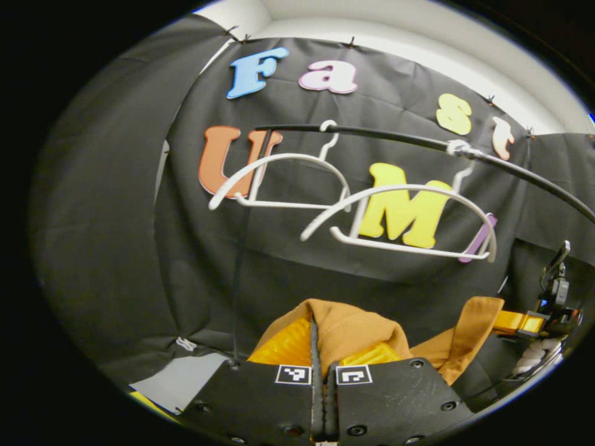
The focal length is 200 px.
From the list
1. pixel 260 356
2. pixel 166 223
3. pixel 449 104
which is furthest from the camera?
pixel 166 223

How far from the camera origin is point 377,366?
5.6 centimetres

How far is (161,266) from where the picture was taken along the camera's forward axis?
0.750 meters

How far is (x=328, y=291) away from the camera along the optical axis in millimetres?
687

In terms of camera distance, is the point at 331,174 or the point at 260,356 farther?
the point at 331,174

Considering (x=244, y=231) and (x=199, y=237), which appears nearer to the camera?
(x=244, y=231)

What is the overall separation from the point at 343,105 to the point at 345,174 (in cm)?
29.2

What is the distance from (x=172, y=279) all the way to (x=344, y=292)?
2.600 feet

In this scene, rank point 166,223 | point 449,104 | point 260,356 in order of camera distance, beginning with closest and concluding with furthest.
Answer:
1. point 260,356
2. point 449,104
3. point 166,223

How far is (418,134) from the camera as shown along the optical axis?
546mm

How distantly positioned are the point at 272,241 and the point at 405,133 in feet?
2.108

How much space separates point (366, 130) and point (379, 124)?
39.6cm

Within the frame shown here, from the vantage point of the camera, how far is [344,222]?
640 mm

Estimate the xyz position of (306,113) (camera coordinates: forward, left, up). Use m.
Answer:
(0.590, -0.016, 0.432)

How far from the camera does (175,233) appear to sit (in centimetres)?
74.7

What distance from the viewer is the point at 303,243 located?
668mm

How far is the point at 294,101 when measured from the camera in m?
0.581

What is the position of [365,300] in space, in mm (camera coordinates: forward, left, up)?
(677, -256, -339)

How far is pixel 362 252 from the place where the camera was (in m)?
0.646

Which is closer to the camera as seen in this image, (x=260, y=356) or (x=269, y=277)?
(x=260, y=356)

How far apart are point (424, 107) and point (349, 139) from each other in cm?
34.9

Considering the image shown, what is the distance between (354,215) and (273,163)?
0.332 metres

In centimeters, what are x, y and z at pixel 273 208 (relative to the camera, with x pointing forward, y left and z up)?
(65.9, 8.1, 5.5)
